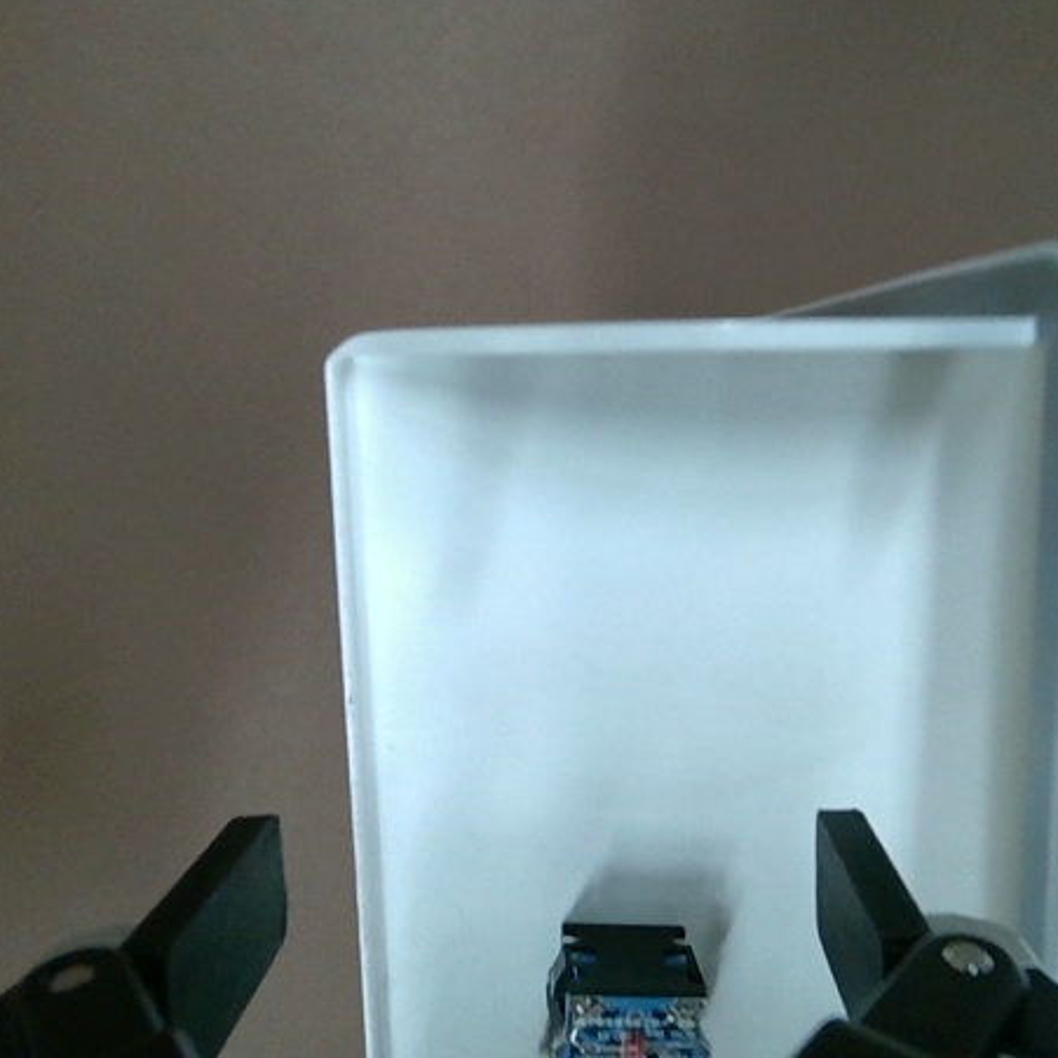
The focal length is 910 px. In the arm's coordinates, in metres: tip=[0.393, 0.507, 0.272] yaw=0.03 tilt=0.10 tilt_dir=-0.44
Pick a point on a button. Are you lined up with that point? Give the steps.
Button: at (627, 993)
Spot straight below the gripper: (540, 708)
Offset right in the picture: about 0.017 m
Offset up in the picture: about -0.059 m
Picture right, in the arm's axes = (cos(yaw), sin(yaw)) = (cos(0.03), sin(0.03)) = (1.000, 0.030)
Picture up, in the arm's axes = (-sin(yaw), cos(yaw)) = (-0.030, 1.000)
Move = offset right * picture right + offset up * picture up = 0.017 * (1.000, 0.030) + (-0.059) * (-0.030, 1.000) = (0.019, -0.058) m
New position = tip + move = (0.393, 0.507) + (0.019, -0.058) = (0.412, 0.449) m
Distance to move = sqrt(0.019^2 + (-0.058)^2) = 0.061 m
Lined up (within 0.02 m)? 0.061 >= 0.02, so no
